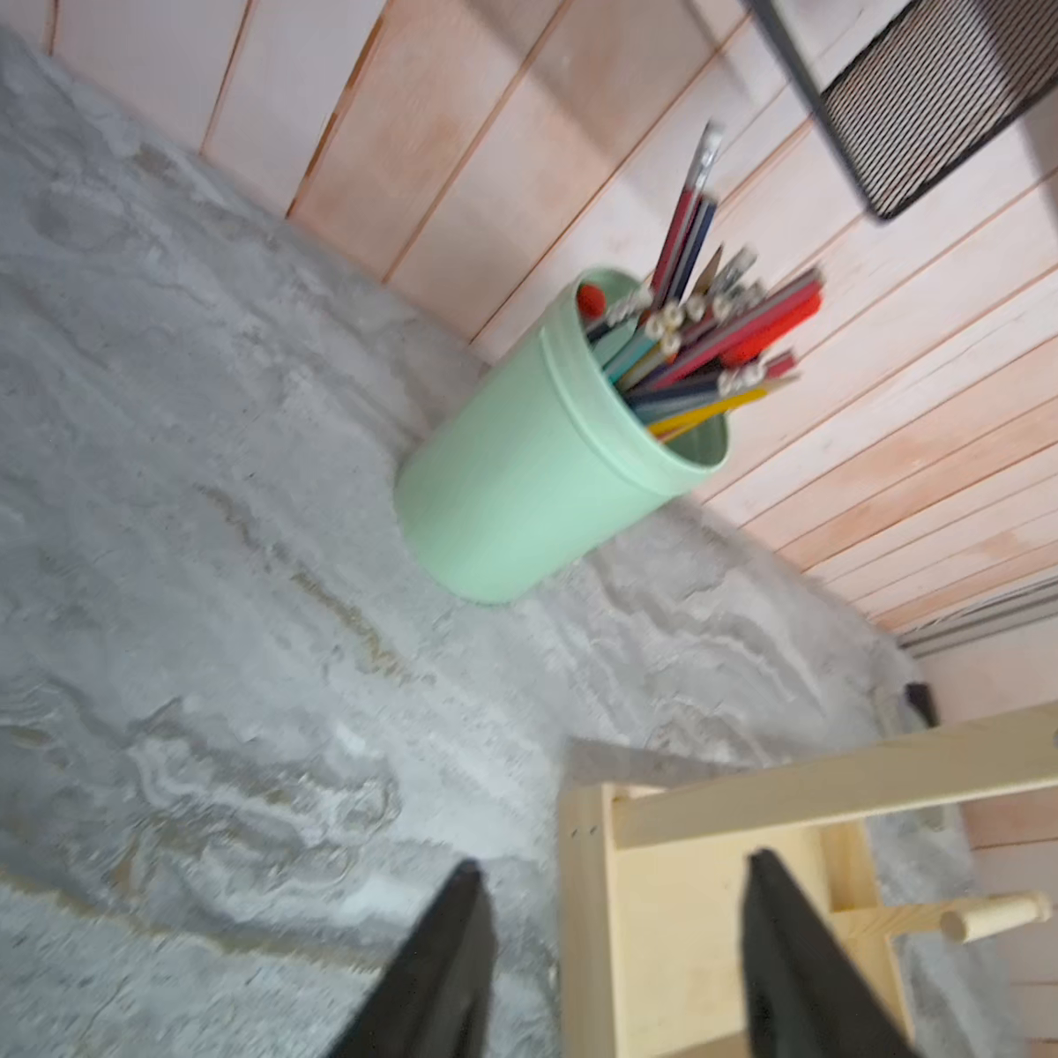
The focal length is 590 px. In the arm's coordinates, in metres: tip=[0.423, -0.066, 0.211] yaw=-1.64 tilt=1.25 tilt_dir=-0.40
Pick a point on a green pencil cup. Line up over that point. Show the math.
Green pencil cup: at (544, 468)
Spot straight below the gripper: (229, 952)
Gap right in the picture: about 0.037 m
Gap up in the picture: about 0.164 m
Picture right, in the arm's axes = (cos(yaw), sin(yaw)) = (cos(-1.64), sin(-1.64)) = (-0.069, -0.998)
Picture up, in the arm's axes = (-sin(yaw), cos(yaw)) = (0.998, -0.069)
Move = gap right * picture right + gap up * picture up = 0.037 * (-0.069, -0.998) + 0.164 * (0.998, -0.069) = (0.161, -0.048) m
New position = tip + move = (0.423, -0.066) + (0.161, -0.048) = (0.584, -0.114) m
Distance to move = sqrt(0.161^2 + (-0.048)^2) = 0.168 m
Lined up before the move (within 0.02 m)? 0.168 >= 0.02, so no
